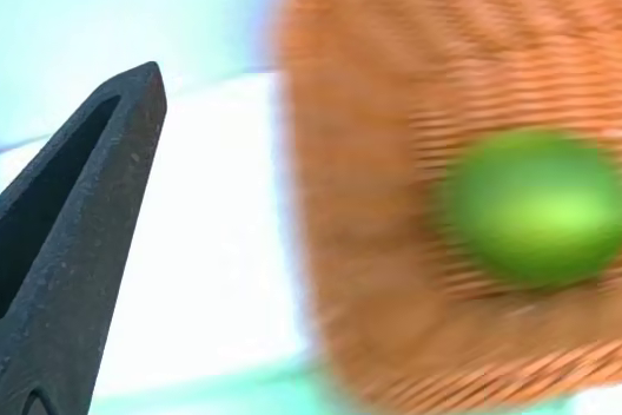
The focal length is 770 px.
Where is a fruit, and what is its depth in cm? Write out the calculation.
Pixel: (536, 205)
Opposite edges: (539, 129), (539, 289)
Span in the image = 289 - 129 = 160 px
True span ≈ 6.5 cm
Distance from the camera = focal length · true span / span in the image = 770 · 6.5 / 160 = 31.3 cm
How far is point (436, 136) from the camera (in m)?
0.394
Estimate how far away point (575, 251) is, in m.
0.301
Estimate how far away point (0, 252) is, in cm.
8.4
